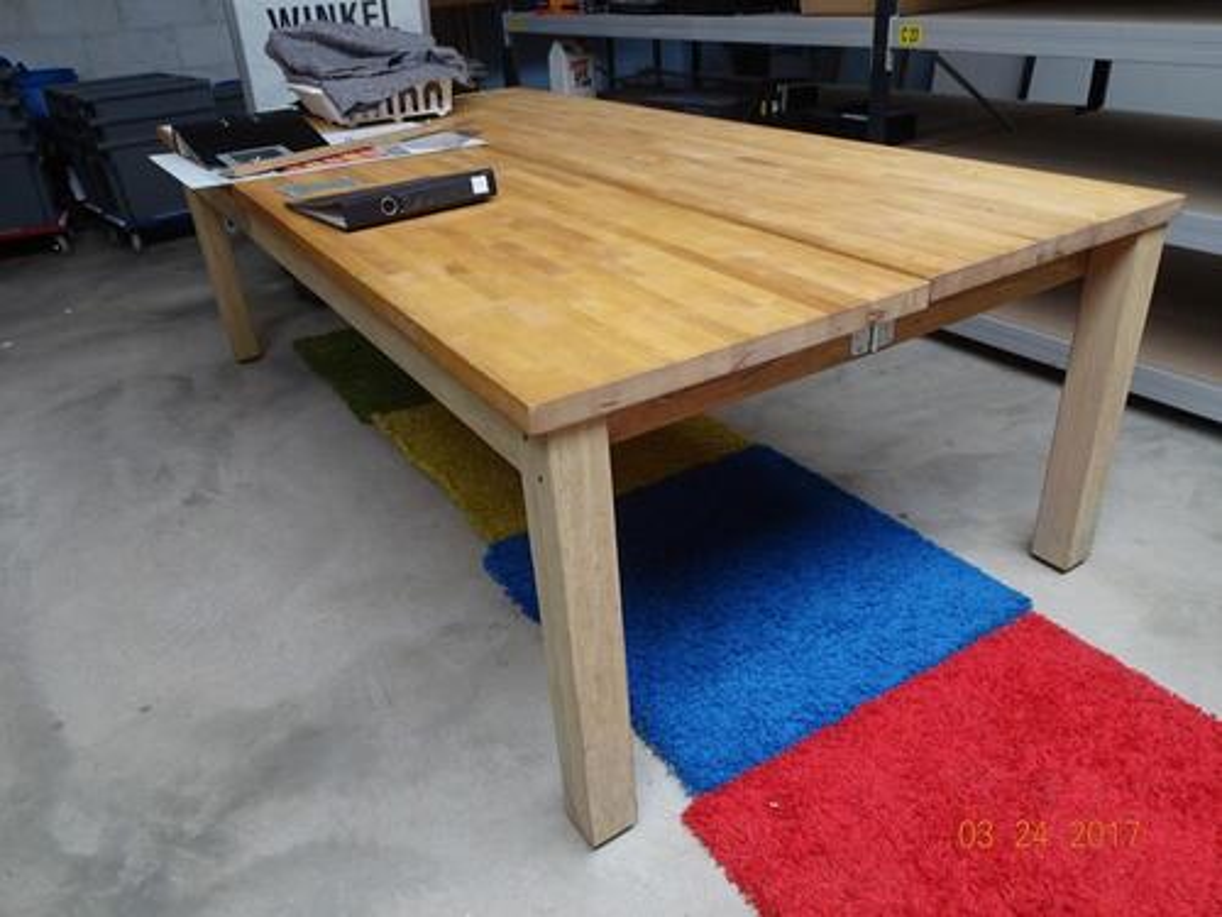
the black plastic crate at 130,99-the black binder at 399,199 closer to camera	the black binder
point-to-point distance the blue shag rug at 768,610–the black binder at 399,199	0.89 metres
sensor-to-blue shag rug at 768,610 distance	2.10 metres
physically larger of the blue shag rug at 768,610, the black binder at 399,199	the blue shag rug
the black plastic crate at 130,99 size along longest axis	0.52 metres
